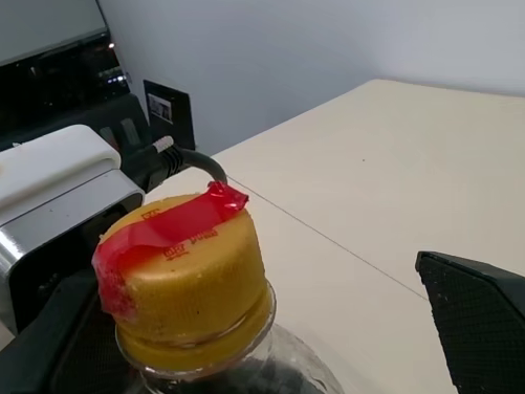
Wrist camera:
Width across the yellow cap, please.
1.1 in
What is the distance between the camera and the bottle located at x=169, y=297?
2.5 in
depth from camera for the yellow cap
2.6 in
